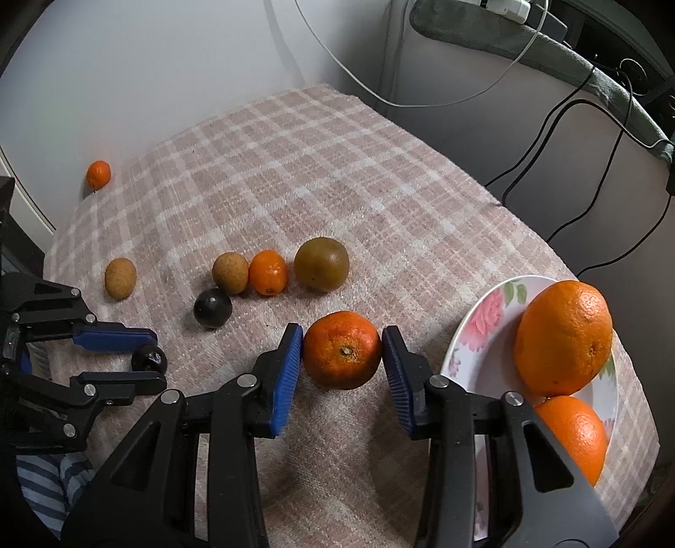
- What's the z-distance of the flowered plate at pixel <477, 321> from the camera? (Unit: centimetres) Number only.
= 12.6
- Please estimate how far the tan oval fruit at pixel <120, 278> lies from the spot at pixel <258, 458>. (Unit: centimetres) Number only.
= 14.7
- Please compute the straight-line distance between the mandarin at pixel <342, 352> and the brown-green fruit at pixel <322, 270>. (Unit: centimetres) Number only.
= 5.4
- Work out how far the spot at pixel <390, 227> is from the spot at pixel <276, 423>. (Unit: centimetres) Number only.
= 16.0
